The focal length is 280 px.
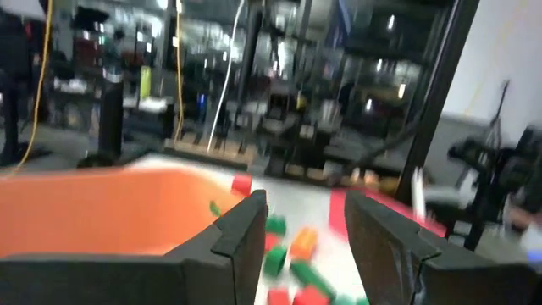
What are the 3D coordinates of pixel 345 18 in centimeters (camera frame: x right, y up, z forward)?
(67.6, 127.7, 253.9)

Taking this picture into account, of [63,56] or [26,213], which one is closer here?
[26,213]

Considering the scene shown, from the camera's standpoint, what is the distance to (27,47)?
2.45 meters

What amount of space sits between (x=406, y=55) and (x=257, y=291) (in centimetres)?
284.3

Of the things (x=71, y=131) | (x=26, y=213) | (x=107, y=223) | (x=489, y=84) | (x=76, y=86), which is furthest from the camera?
(x=71, y=131)

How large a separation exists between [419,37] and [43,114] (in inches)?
153.52

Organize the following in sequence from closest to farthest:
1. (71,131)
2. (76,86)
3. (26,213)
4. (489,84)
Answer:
1. (26,213)
2. (489,84)
3. (76,86)
4. (71,131)

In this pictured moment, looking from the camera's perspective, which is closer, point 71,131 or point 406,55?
point 406,55

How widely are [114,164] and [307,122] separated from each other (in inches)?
17.50

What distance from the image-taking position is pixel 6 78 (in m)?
2.36

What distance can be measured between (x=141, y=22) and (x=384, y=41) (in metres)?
2.58

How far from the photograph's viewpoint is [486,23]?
195.0cm

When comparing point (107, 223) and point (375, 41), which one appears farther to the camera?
point (375, 41)

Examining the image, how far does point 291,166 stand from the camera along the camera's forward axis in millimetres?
837

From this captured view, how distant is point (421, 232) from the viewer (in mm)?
69

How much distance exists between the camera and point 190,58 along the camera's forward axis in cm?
297.0

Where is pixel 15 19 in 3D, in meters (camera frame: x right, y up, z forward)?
(-2.217, 1.171, 2.344)

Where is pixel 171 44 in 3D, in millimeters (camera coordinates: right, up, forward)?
(-1140, 1239, 3049)

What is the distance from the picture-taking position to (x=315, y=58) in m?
2.58

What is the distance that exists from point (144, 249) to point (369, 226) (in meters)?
0.36

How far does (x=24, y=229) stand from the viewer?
0.885 ft

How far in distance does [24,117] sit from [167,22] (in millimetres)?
1680

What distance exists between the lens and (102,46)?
3071mm
